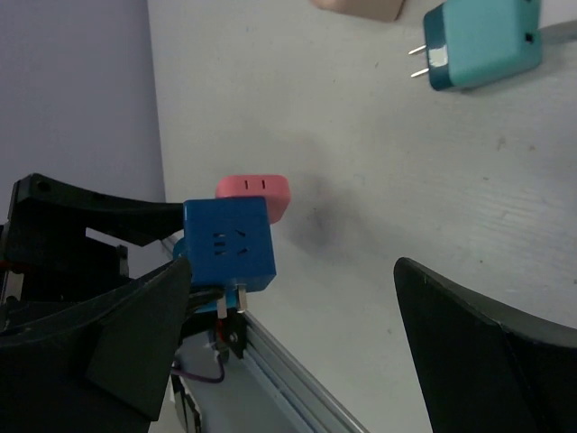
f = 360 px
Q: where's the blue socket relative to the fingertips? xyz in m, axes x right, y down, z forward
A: -0.043, -0.004, 0.089
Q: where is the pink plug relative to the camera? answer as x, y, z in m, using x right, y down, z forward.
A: -0.029, -0.020, 0.255
